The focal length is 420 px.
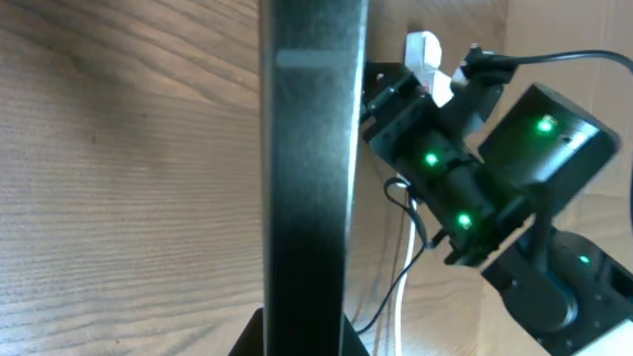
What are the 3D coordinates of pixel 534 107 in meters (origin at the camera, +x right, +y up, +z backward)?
(0.143, 0.046, -0.279)

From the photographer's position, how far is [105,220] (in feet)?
0.852

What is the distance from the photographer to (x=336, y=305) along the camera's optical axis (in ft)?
0.201

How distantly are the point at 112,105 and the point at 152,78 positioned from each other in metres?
0.034

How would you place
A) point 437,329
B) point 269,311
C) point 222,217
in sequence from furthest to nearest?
point 437,329 → point 222,217 → point 269,311

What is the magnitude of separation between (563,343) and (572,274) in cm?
4.5

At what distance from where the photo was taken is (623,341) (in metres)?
0.259

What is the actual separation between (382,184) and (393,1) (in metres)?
0.227

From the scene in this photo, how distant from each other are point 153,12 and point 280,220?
26.9cm

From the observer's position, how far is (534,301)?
274 millimetres

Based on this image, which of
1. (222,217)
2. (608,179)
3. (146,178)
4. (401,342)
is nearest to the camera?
(146,178)

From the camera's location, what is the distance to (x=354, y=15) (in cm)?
4.9

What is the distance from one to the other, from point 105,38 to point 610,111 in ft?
2.798

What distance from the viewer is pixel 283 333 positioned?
61 millimetres

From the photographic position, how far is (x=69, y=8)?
0.234 m

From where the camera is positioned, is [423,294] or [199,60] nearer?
[199,60]

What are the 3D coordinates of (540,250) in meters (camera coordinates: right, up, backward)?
(0.149, -0.049, -0.281)

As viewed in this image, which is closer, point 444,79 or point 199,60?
point 199,60

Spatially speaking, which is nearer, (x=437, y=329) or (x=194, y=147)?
(x=194, y=147)

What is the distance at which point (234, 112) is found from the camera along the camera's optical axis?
33.6 centimetres

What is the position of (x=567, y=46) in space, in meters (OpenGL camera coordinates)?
(0.487, 0.256, -0.824)

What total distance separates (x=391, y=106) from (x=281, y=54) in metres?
0.310

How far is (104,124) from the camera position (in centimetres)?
25.5
